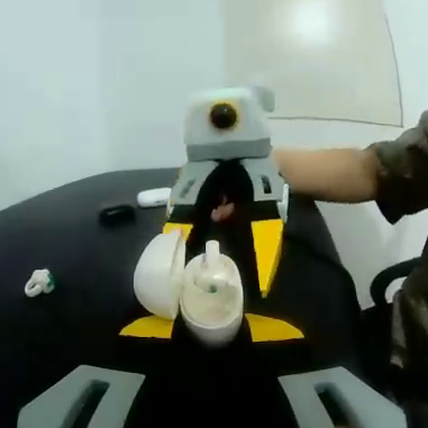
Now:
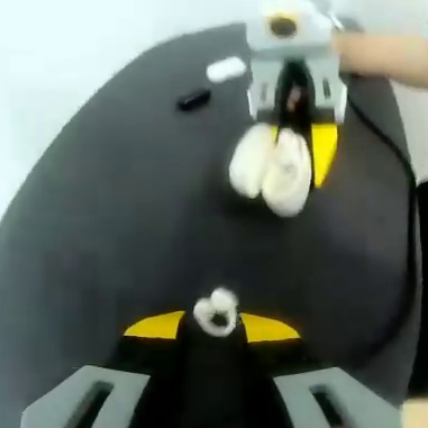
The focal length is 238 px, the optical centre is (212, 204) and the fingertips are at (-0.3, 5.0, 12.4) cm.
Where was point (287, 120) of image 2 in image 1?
[213, 231]
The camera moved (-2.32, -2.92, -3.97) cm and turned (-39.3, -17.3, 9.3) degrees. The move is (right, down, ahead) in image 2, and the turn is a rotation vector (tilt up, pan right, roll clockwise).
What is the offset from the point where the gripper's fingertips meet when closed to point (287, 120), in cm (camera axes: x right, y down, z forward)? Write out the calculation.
Same point in image 1: (213, 231)
Lens distortion: too large to triangulate
Depth ≈ 20.7 cm
Right of the camera ≈ 7.0 cm
Down from the camera ≈ -7.9 cm
From the fingertips = (right, down, depth) - fingertips = (7.0, -7.9, 20.7) - (-0.3, 5.0, 12.4) = (7.3, -12.9, 8.3) cm
If I closed now, would that point be between the fingertips? no
